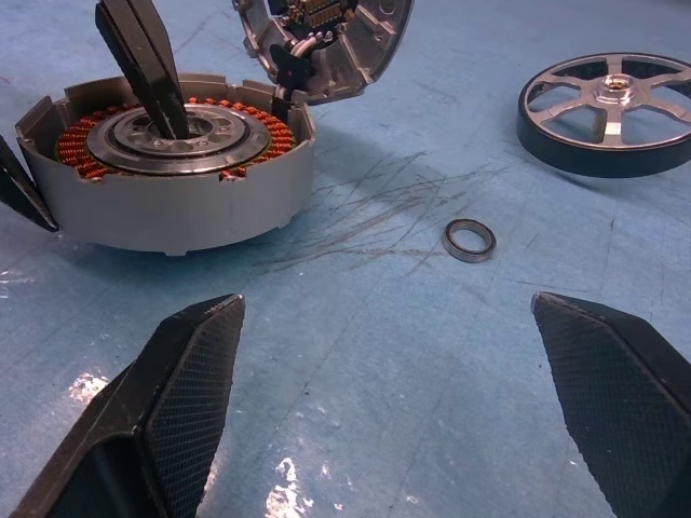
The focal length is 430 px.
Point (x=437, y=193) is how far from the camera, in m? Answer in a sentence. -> Point (x=437, y=193) lies at roughly 0.188 m from the camera.
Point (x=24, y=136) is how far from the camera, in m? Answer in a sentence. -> Point (x=24, y=136) lies at roughly 0.137 m from the camera.
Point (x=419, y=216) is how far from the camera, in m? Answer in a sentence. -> Point (x=419, y=216) lies at roughly 0.178 m from the camera.
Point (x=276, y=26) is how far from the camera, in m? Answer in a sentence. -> Point (x=276, y=26) lies at roughly 0.162 m from the camera.
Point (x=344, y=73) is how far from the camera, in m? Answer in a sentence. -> Point (x=344, y=73) lies at roughly 0.158 m from the camera.
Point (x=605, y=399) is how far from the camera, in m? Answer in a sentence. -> Point (x=605, y=399) lies at roughly 0.076 m from the camera.
